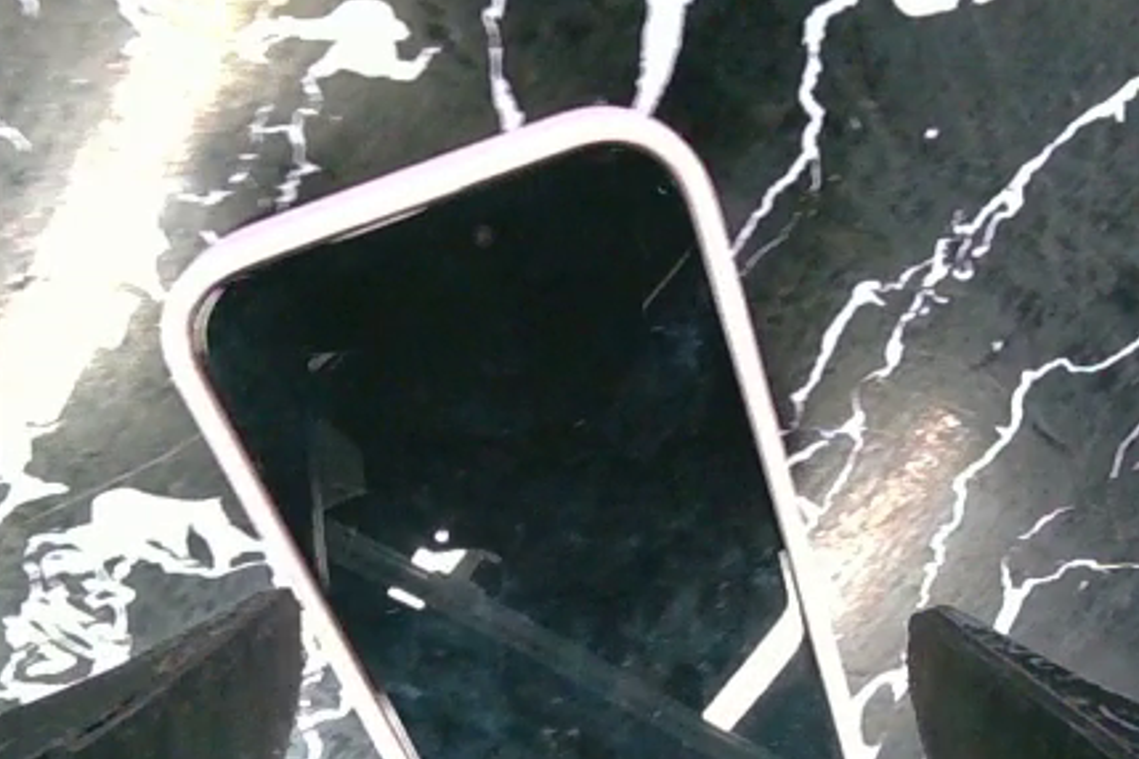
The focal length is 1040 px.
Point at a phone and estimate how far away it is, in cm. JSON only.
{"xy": [468, 375], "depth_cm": 14.4}
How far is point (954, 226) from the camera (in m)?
0.156
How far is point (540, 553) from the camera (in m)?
0.157
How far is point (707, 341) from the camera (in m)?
0.147
